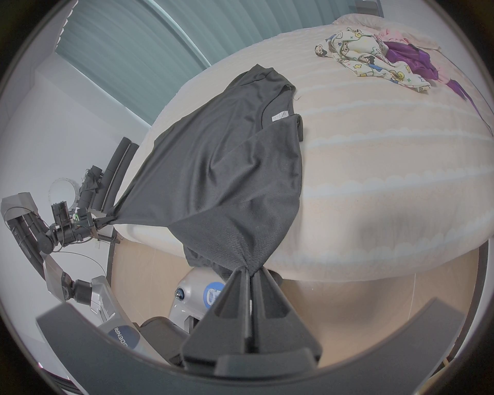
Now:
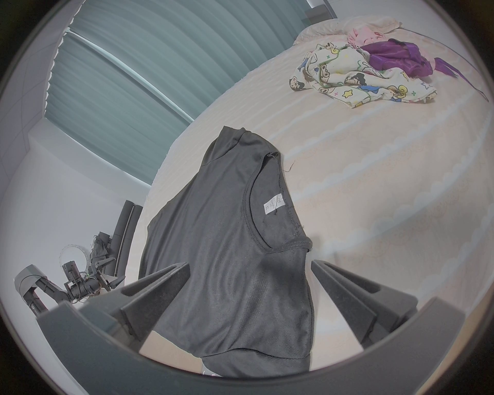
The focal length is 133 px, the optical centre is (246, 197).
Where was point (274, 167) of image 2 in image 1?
[287, 95]
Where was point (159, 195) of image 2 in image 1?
[166, 123]
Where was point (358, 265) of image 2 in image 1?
[336, 152]
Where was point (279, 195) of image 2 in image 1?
[286, 111]
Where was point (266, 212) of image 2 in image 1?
[273, 120]
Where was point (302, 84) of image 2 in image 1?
[325, 52]
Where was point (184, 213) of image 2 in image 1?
[195, 128]
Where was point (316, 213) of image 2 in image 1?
[311, 123]
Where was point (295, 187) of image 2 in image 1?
[299, 109]
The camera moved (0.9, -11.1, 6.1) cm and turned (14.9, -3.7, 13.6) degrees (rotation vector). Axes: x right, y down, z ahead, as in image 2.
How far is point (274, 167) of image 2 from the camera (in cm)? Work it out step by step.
Same point in image 1: (287, 95)
Lens distortion: too large to triangulate
Depth ≈ 21.4 cm
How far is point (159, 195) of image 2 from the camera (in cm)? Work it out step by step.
Same point in image 1: (166, 123)
Lens distortion: too large to triangulate
Depth ≈ 64.3 cm
